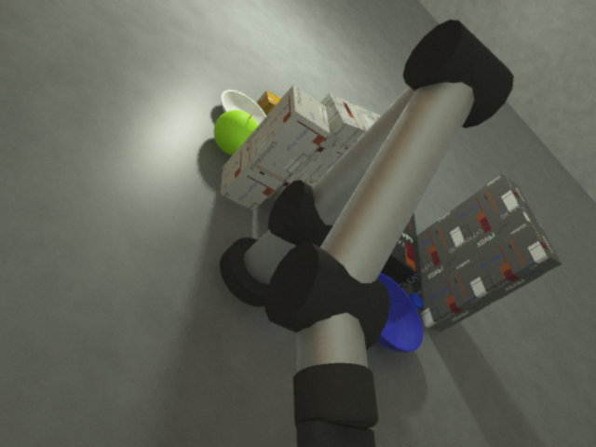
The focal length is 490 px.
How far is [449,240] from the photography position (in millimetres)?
1036

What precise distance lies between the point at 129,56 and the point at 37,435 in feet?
2.21

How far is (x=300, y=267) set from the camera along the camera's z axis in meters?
0.45

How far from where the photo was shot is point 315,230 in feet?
2.09

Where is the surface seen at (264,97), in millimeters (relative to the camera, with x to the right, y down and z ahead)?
(-73, -280, 1087)

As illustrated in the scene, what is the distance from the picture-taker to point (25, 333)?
503 mm

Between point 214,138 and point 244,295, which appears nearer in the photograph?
point 244,295

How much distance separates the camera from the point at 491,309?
1269mm

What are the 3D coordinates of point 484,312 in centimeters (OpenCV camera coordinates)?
(47.0, 22.4, 123.4)

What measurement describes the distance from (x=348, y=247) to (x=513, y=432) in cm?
77.5

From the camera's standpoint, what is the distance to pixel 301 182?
0.65 meters

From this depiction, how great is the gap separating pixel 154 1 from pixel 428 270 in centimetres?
83.7

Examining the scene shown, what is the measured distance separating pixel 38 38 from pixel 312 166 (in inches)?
19.02

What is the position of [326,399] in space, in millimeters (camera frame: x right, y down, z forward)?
(23, 140, 392)

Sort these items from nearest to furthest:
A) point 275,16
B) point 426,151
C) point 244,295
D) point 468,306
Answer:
point 426,151
point 244,295
point 468,306
point 275,16

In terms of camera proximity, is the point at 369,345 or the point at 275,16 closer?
the point at 369,345

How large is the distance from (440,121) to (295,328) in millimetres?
254

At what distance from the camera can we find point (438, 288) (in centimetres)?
101.5

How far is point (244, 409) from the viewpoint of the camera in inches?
24.33

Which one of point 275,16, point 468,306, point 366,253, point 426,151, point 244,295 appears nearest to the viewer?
point 366,253

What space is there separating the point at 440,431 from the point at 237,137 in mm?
620

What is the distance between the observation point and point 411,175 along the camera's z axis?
0.48m

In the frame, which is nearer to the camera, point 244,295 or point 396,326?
point 244,295
